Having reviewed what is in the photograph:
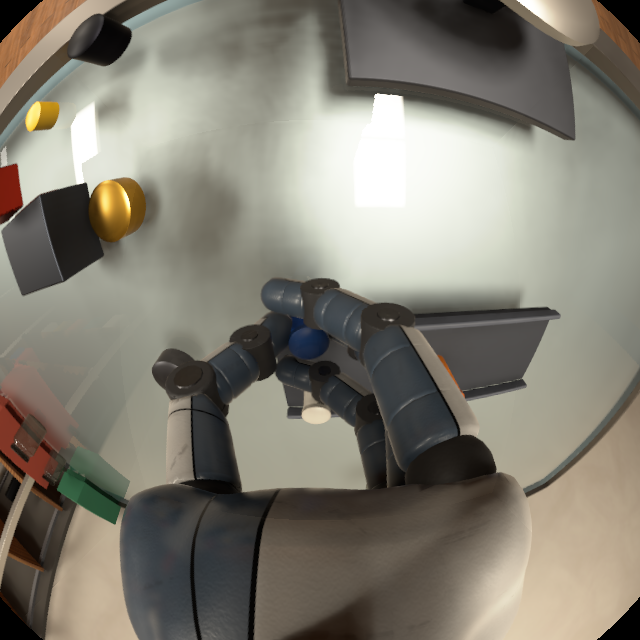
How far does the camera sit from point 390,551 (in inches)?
0.82

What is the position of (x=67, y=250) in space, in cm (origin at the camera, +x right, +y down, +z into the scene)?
(-17.6, -4.8, 11.0)

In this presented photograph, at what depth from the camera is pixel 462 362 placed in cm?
20.0

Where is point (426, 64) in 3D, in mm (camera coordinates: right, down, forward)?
(59, -141, 81)

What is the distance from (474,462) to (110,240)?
21.1 cm

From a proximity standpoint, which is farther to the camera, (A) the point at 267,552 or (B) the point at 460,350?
(B) the point at 460,350

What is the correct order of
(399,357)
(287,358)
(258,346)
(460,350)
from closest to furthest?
(399,357) < (258,346) < (287,358) < (460,350)

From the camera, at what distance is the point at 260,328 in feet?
0.381

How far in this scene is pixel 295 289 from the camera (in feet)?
0.337

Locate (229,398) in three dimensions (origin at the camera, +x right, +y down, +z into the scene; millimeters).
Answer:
(-37, 32, 95)

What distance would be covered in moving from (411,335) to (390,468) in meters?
0.039

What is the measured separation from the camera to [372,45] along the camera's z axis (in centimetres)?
7.7

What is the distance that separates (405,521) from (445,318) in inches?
6.60

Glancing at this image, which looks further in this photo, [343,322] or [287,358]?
[287,358]

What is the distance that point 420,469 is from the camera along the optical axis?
0.127ft

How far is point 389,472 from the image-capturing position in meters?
0.062

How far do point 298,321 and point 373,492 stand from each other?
9.7cm

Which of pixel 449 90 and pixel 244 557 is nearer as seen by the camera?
pixel 244 557

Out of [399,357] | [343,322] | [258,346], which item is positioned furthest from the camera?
[258,346]

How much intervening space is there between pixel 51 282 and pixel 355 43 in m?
0.245

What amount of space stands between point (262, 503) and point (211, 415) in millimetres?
52

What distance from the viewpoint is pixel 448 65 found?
0.079 meters

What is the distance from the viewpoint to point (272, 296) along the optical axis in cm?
10.7
